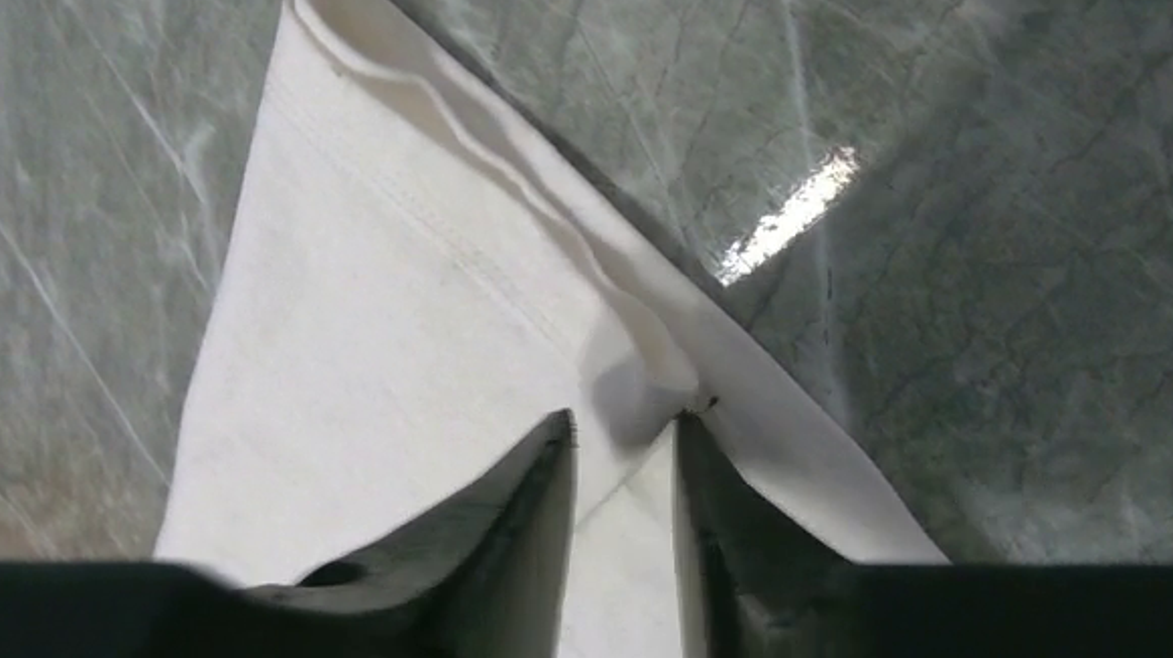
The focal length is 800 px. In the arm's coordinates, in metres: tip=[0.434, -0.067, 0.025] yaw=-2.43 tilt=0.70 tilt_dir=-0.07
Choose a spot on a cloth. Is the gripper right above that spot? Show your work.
Cloth: at (435, 287)
Where the gripper would land: (638, 420)
Error right in the picture ≈ -0.052 m
Error up in the picture ≈ 0.017 m
Picture right, in the arm's axes = (cos(yaw), sin(yaw)) = (cos(-2.43), sin(-2.43)) = (-0.757, -0.653)
Picture up, in the arm's axes = (-sin(yaw), cos(yaw)) = (0.653, -0.757)
Move = error right × picture right + error up × picture up = -0.052 × (-0.757, -0.653) + 0.017 × (0.653, -0.757) = (0.050, 0.021) m
Target = tip + move = (0.434, -0.067) + (0.050, 0.021) = (0.484, -0.046) m
Distance to move = √(0.050² + 0.021²) = 0.054 m
Lined up (within 0.02 m)? 0.054 ≥ 0.02, so no
